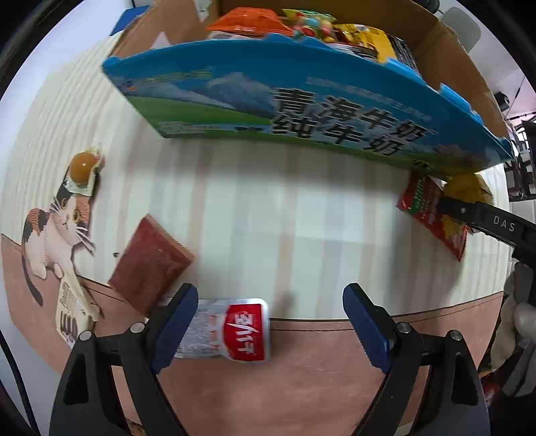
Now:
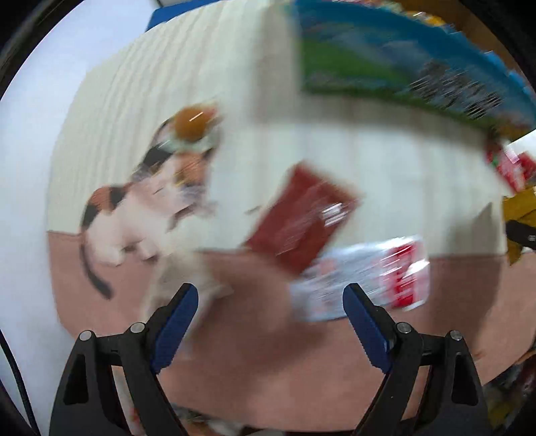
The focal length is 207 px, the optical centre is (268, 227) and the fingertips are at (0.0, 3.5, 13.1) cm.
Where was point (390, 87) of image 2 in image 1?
[247, 127]
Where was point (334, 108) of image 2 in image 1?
[191, 154]
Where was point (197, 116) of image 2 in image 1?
[85, 164]
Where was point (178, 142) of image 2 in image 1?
[74, 185]
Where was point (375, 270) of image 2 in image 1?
[209, 325]
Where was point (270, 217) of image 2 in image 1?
[125, 263]
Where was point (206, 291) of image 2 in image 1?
[89, 315]
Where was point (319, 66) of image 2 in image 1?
[162, 117]
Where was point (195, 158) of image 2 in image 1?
[84, 201]
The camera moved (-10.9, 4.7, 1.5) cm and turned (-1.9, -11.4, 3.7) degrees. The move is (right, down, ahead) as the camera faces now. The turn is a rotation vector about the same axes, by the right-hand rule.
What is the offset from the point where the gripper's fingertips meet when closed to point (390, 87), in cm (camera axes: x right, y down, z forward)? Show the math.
Same point in image 1: (247, 127)
Lens distortion: too large to triangulate
Depth by eye ≈ 14.3 cm
Right of the camera ≈ 12.1 cm
Down from the camera ≈ -14.0 cm
Offset = (right, down, depth) − fingertips = (12.1, -14.0, 14.3) − (0.0, 3.5, 13.1) = (12.1, -17.5, 1.2) cm
Between the fingers? no
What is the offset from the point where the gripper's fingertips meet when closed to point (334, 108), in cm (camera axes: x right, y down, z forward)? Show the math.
Same point in image 1: (191, 154)
Lens distortion: too large to triangulate
Depth by eye ≈ 17.5 cm
Right of the camera ≈ 6.6 cm
Down from the camera ≈ -11.9 cm
Offset = (right, down, depth) − fingertips = (6.6, -11.9, 17.5) − (0.0, 3.5, 13.1) = (6.6, -15.4, 4.4) cm
Between the fingers? no
